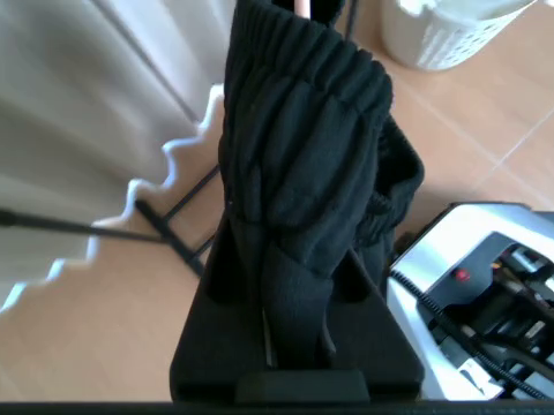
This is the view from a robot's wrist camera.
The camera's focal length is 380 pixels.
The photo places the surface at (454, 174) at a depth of 1.2 m.
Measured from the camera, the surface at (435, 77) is 1.3 m away.
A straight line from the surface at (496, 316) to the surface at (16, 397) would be 1.6 m long.
